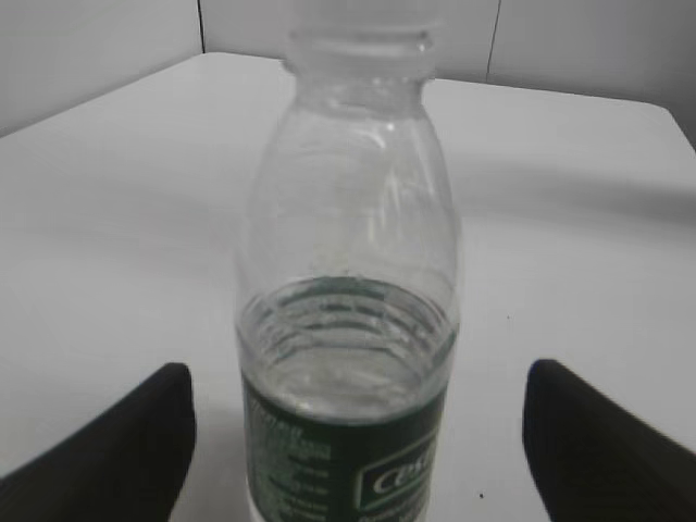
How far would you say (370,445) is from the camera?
130 mm

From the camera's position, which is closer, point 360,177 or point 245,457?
point 245,457

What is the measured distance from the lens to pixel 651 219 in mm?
394

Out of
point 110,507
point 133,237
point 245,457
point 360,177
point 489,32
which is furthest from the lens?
point 489,32

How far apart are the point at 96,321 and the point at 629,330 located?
0.282 m

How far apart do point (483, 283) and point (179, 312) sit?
0.175m

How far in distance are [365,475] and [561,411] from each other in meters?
0.056

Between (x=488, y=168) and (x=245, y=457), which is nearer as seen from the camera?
(x=245, y=457)

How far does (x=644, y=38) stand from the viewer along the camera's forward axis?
616mm

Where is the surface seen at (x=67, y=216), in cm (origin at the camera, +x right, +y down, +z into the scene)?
(-19.3, -1.8, 37.2)

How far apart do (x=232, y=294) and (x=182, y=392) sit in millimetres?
196

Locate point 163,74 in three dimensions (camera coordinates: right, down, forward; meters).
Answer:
(-0.234, -0.214, 0.683)

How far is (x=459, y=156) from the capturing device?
18.94 inches

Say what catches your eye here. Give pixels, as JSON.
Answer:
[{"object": "bottle", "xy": [348, 327]}]

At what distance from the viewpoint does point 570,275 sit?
0.329m

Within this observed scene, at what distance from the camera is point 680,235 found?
376 millimetres

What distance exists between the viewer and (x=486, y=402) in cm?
24.2

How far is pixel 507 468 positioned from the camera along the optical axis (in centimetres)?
21.4
